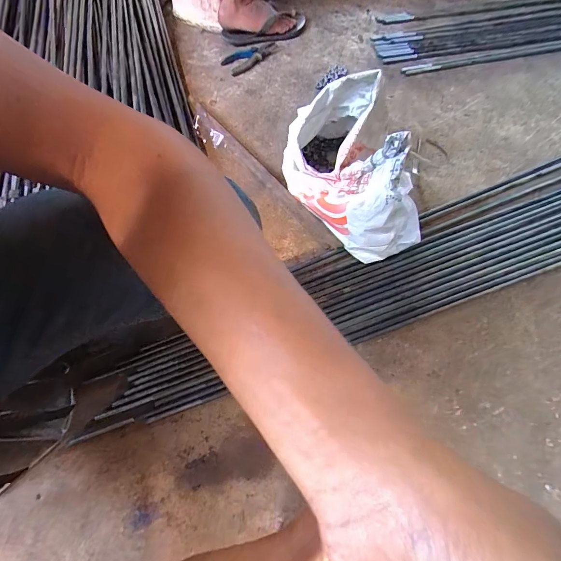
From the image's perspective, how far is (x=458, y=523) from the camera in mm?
95

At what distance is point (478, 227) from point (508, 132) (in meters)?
0.315

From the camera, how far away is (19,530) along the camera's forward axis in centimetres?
50.9

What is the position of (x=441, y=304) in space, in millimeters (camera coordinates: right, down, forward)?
(330, 49, 651)

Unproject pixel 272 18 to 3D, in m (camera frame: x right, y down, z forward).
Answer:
(-0.025, -0.785, 0.951)

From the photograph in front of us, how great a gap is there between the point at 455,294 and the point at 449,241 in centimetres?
12.6

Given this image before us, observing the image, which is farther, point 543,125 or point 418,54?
point 418,54

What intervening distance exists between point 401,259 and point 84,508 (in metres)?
0.742

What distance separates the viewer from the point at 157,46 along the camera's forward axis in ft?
3.199

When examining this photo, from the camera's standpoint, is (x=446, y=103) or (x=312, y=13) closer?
(x=446, y=103)

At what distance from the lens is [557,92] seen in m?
0.884

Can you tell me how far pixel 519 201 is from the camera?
0.739 m

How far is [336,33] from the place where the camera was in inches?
39.31

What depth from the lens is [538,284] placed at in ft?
2.201

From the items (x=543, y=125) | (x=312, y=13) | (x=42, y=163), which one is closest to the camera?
(x=42, y=163)

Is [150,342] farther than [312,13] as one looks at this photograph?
No

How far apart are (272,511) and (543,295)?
0.675m

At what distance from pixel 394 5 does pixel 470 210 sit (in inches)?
29.46

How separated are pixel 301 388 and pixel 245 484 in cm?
51.0

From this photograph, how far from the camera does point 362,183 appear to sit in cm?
58.3

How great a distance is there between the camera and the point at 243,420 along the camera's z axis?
1.891 ft

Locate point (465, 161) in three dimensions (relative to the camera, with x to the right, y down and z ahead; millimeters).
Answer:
(464, -299, 796)

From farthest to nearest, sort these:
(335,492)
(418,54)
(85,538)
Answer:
(418,54)
(85,538)
(335,492)
